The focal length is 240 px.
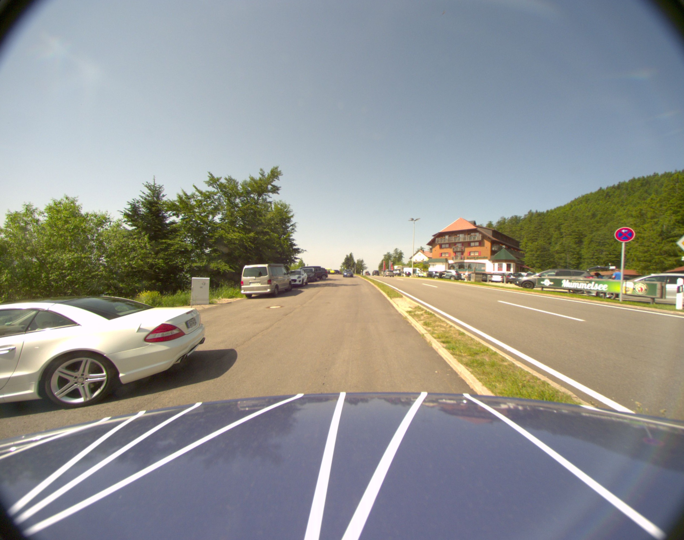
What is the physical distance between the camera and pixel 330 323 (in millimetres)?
7541

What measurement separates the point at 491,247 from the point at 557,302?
6884 centimetres

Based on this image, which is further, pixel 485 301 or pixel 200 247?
pixel 200 247

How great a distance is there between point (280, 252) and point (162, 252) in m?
10.6

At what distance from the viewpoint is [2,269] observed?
10271mm

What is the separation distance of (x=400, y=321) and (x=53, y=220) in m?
16.6

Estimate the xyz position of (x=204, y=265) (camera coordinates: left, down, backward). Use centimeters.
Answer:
(897, -49, -1550)

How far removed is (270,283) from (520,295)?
13994 mm

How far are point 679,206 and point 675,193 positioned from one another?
3.22 metres

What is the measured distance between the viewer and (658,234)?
43378mm

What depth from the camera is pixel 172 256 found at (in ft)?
51.2

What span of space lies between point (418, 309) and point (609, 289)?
30.0 feet

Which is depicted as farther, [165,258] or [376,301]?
[165,258]

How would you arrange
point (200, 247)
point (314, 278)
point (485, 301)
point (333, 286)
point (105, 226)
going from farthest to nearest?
point (314, 278) > point (333, 286) > point (200, 247) > point (105, 226) > point (485, 301)

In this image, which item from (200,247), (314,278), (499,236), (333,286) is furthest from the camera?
(499,236)

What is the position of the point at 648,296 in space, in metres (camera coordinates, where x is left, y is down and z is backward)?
(-11.67, 0.90, -9.19)

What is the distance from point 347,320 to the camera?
7.87 m

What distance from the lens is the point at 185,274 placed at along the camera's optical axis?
2030 cm

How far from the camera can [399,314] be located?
335 inches

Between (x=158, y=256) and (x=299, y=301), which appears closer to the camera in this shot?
(x=299, y=301)

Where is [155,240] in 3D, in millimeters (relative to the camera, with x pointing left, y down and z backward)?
(13002, -2206, -16599)

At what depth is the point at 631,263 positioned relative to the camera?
4449cm

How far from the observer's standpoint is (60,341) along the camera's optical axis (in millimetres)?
2869
